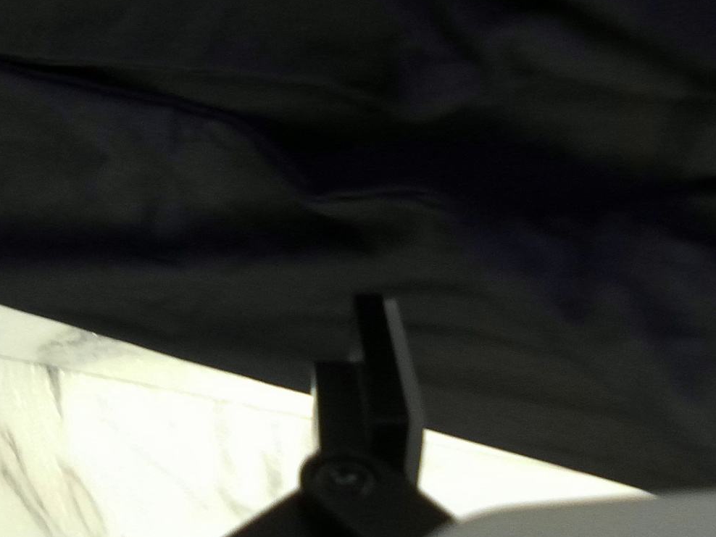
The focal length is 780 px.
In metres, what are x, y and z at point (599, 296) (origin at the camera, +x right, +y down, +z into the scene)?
(0.069, 0.008, 0.231)

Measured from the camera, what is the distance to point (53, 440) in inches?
14.03

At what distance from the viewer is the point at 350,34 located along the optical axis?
0.228m

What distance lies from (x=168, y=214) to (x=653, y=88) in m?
0.158

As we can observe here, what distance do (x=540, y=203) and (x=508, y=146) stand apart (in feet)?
0.061

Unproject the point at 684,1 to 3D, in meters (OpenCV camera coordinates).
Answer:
(0.074, -0.060, 0.192)

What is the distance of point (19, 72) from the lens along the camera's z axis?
0.266m

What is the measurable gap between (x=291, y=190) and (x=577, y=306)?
9.3 cm

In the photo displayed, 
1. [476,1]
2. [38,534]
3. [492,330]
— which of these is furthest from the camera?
[38,534]

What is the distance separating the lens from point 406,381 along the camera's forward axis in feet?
0.385

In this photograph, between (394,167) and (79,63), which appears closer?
(394,167)

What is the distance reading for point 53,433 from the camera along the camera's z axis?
354 millimetres

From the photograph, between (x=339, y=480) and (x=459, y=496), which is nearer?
(x=339, y=480)

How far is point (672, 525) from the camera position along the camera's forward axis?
0.248 feet

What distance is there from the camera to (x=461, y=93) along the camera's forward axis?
0.686 ft

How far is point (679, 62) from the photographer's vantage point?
0.647ft

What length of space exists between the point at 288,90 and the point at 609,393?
136mm

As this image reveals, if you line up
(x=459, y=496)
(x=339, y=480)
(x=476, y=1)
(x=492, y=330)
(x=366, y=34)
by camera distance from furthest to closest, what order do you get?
(x=459, y=496) > (x=492, y=330) > (x=366, y=34) > (x=476, y=1) > (x=339, y=480)

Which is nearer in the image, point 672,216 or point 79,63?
point 672,216

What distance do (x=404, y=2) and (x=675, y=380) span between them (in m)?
0.131

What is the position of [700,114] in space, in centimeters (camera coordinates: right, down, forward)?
(8.3, -3.7, 20.5)

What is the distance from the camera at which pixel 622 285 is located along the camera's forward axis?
0.228 meters

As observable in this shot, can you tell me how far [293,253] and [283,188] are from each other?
22mm
